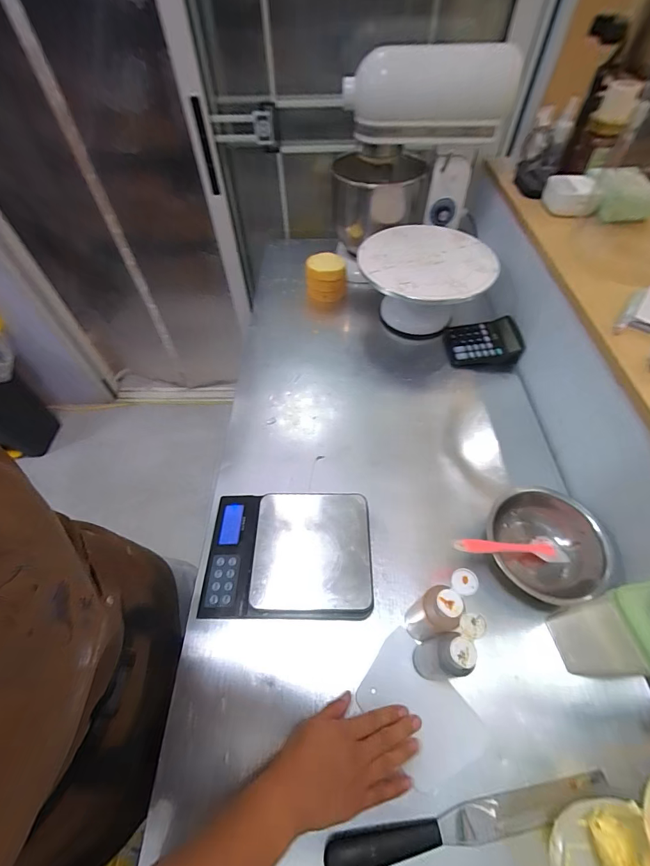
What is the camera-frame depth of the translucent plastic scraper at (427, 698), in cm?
43.6
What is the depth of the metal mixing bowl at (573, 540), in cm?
52.0
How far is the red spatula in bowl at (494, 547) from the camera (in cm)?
50.1
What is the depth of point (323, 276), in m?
0.867
